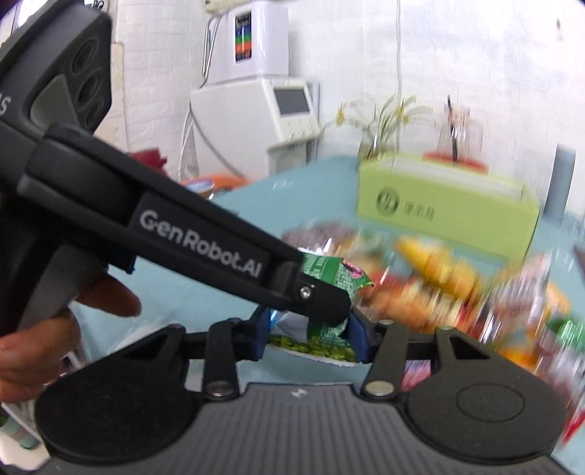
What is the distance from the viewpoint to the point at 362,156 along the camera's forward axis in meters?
0.73

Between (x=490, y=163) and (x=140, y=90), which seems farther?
(x=140, y=90)

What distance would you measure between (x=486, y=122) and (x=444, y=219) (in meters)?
0.51

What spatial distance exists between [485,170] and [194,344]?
2.497 ft

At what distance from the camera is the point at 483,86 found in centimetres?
54.3

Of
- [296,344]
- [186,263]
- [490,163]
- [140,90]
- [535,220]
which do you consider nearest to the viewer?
[186,263]

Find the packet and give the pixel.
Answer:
(325,270)

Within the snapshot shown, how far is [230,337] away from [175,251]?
0.123ft

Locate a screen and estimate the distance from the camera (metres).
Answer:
[292,102], 0.799 metres

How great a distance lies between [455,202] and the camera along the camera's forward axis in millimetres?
326

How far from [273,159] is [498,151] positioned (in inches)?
27.55

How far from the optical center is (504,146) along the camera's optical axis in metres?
0.58

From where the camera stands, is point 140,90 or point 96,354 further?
point 140,90

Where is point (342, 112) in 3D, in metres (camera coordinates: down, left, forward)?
(-0.388, -0.120, 0.741)

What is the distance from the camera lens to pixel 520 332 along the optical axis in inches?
5.57

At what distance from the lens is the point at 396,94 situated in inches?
28.24

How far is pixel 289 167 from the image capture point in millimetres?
923

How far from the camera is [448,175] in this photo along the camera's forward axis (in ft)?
1.48

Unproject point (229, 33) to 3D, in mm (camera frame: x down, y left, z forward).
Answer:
(-723, 248, 707)
